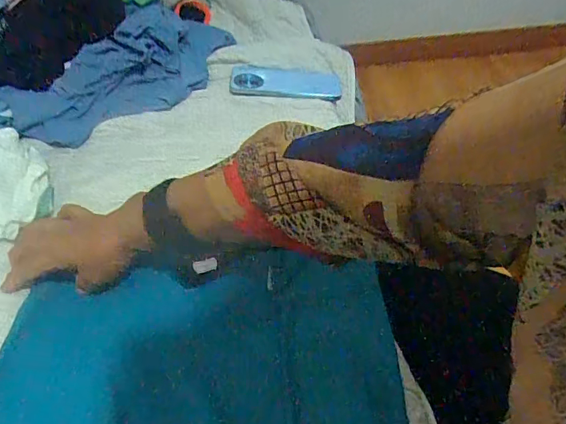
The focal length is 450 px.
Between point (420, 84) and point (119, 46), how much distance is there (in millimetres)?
466

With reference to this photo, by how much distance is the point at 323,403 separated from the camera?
388 mm

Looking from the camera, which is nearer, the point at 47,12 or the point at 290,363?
the point at 290,363

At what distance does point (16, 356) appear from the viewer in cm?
37.2

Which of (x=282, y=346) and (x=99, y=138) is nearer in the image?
(x=282, y=346)

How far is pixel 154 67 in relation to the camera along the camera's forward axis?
687 millimetres

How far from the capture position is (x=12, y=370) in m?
0.365

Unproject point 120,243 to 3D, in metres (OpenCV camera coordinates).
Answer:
(-0.151, 0.030, 0.421)

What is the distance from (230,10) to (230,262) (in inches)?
23.05

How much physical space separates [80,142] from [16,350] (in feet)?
1.099

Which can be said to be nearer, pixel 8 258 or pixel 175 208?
pixel 175 208

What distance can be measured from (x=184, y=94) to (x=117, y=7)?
0.179m

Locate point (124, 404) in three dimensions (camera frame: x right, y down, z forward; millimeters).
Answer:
(-131, 159, 370)

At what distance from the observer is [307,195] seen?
0.305 meters

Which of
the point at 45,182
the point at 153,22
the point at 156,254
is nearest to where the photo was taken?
the point at 156,254

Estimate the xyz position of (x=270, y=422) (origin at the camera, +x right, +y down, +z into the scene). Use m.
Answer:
(-0.010, 0.180, 0.379)

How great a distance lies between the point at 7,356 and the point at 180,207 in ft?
0.617

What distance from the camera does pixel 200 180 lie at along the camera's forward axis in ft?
1.199

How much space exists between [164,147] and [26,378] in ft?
1.127

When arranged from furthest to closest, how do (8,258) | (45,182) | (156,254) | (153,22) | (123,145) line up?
(153,22) → (123,145) → (45,182) → (8,258) → (156,254)

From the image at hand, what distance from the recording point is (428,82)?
73.1 cm

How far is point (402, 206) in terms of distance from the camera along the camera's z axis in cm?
27.6

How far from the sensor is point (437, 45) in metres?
0.684
